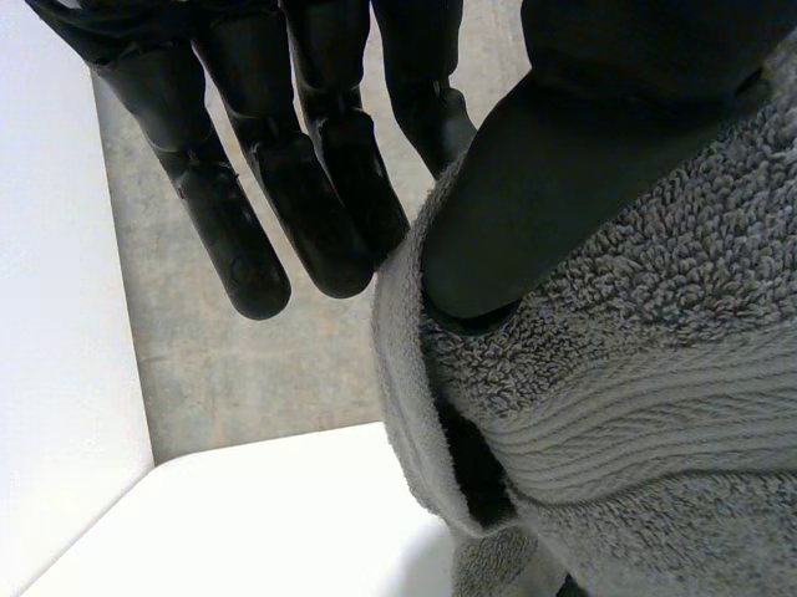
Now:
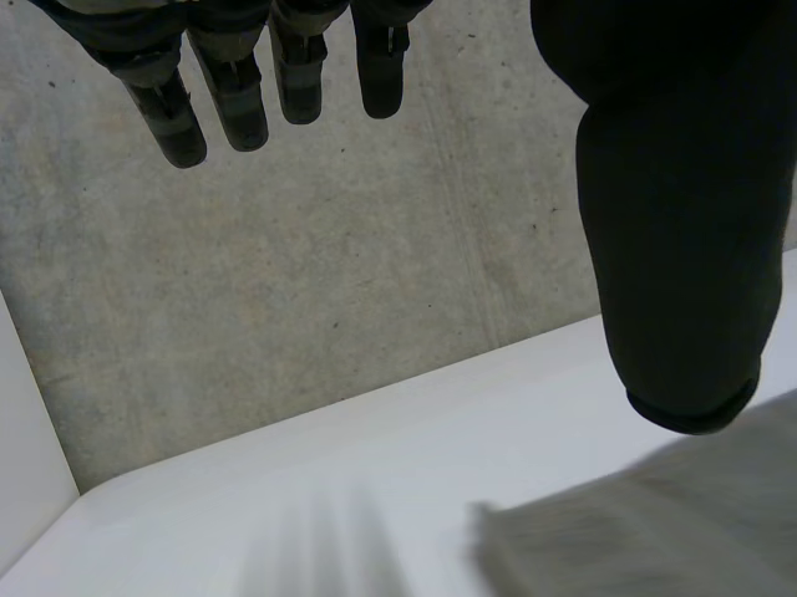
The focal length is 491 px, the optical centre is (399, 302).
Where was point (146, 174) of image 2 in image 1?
[256, 190]
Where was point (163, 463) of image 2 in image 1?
[229, 449]
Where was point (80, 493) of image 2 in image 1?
[155, 464]
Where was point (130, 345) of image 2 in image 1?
[217, 338]
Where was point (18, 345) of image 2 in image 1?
[126, 324]
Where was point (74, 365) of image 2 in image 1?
[168, 348]
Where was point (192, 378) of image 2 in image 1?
[266, 376]
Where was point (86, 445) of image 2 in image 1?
[166, 422]
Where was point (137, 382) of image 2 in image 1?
[218, 372]
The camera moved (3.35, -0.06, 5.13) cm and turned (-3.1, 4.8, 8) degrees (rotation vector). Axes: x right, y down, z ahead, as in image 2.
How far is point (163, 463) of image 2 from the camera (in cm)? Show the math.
Match in image 1: (229, 449)
Lens distortion: small
Corrected for the turn = (229, 449) rotated by (3.1, -4.8, -8) degrees = (206, 450)
Parallax in x = 206 − 163 = 43 px
Pixels from centre = 206 − 399 = -193 px
Depth = (focal length × move right − pixels from centre × move ahead) ÷ parallax = (491 × 3.35 − (-193) × 5.13) ÷ 43 = (1644.85 − (-990.09)) ÷ 43 = 2634.94 ÷ 43 = 61.3 cm
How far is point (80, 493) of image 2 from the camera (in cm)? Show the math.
Match in image 1: (155, 464)
Lens distortion: small
Corrected for the turn = (155, 464) rotated by (3.1, -4.8, -8) degrees = (131, 477)
Parallax in x = 131 − 80 = 51 px
Pixels from centre = 131 − 399 = -268 px
Depth = (focal length × move right − pixels from centre × move ahead) ÷ parallax = (491 × 3.35 − (-268) × 5.13) ÷ 51 = (1644.85 − (-1374.84)) ÷ 51 = 3019.69 ÷ 51 = 59.2 cm
